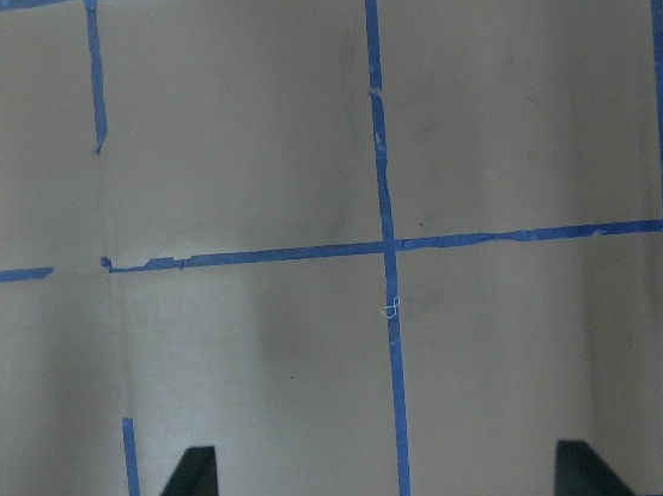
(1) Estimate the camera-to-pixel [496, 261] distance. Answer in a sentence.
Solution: The depth is 0.48 m.
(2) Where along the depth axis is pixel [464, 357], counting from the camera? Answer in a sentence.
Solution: It's roughly 0.48 m from the lens.
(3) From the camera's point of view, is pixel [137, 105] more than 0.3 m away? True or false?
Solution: true
